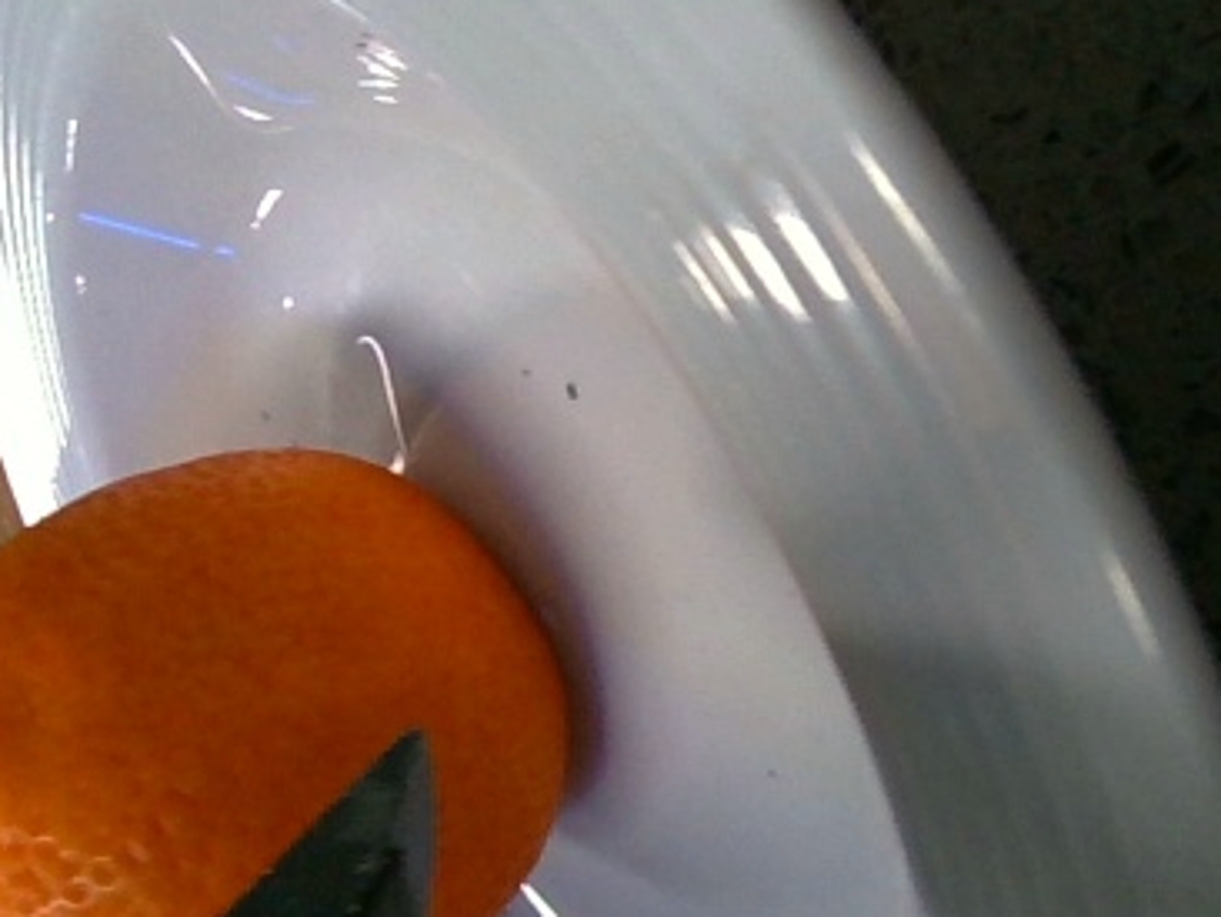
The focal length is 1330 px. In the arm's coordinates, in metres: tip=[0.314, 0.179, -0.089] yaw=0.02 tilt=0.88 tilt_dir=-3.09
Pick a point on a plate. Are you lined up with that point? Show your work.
Plate: at (385, 108)
Spot straight below the gripper: (930, 647)
Gap right in the picture ≈ -0.064 m
Gap up in the picture ≈ 0.032 m
Picture right, in the arm's axes = (cos(yaw), sin(yaw)) = (cos(0.02), sin(0.02)) = (1.000, 0.020)
Picture up, in the arm's axes = (-sin(yaw), cos(yaw)) = (-0.020, 1.000)
Move = gap right × picture right + gap up × picture up = -0.064 × (1.000, 0.020) + 0.032 × (-0.020, 1.000) = (-0.065, 0.031) m
New position = tip + move = (0.314, 0.179) + (-0.065, 0.031) = (0.249, 0.210) m
Length of the move = √((-0.065)² + 0.031²) = 0.072 m
Lined up (within 0.02 m)? 0.072 ≥ 0.02, so no
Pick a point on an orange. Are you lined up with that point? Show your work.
Orange: at (191, 651)
Spot straight below the gripper: (930, 647)
Gap right in the picture ≈ -0.055 m
Gap up in the picture ≈ -0.015 m
Picture right, in the arm's axes = (cos(yaw), sin(yaw)) = (cos(0.02), sin(0.02)) = (1.000, 0.020)
Picture up, in the arm's axes = (-sin(yaw), cos(yaw)) = (-0.020, 1.000)
Move = gap right × picture right + gap up × picture up = -0.055 × (1.000, 0.020) + (-0.015) × (-0.020, 1.000) = (-0.055, -0.016) m
New position = tip + move = (0.314, 0.179) + (-0.055, -0.016) = (0.259, 0.163) m
Length of the move = √((-0.055)² + (-0.016)²) = 0.057 m
Lined up (within 0.02 m)? 0.057 ≥ 0.02, so no
